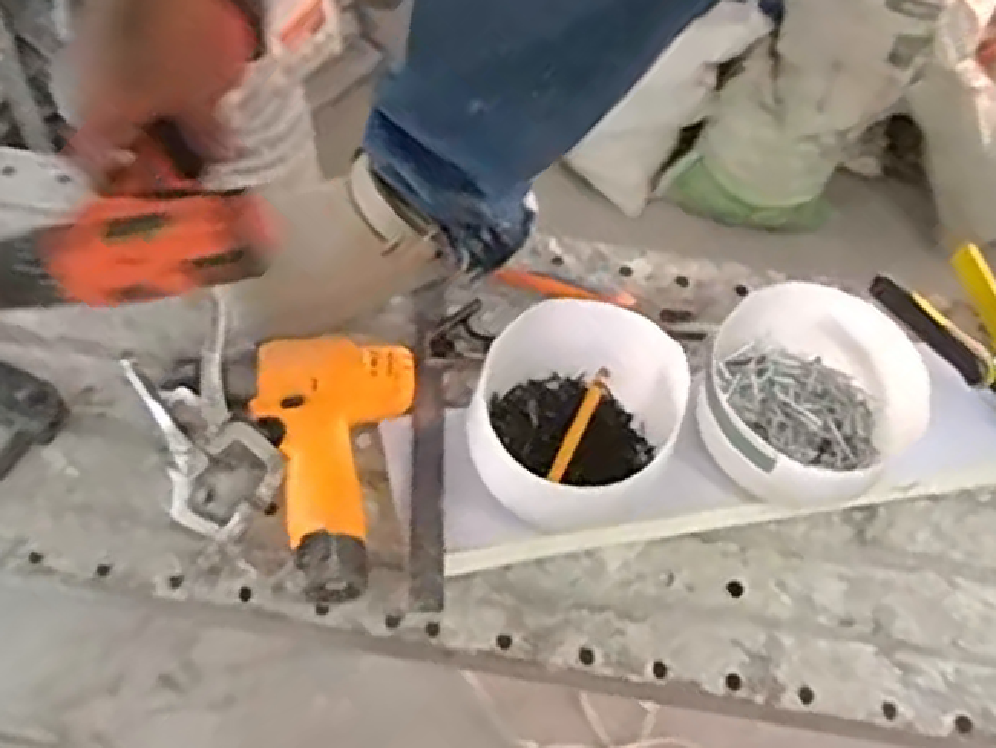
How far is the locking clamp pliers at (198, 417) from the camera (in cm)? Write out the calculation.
Edge pixels: (210, 293), (279, 487)
True span across the view ≈ 15.2 cm
Apparent span = √((279 - 210)² + (487 - 293)²) = 206 px
Focal length ≈ 1030 px
Depth = focal length · true span / apparent span = 1030 · 15.2 / 206 = 76.0 cm
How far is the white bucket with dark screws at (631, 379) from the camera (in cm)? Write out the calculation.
Edge pixels: (577, 299), (577, 526)
True span across the view ≈ 16.3 cm
Apparent span = 526 - 299 = 227 px
Depth = focal length · true span / apparent span = 1030 · 16.3 / 227 = 74.0 cm
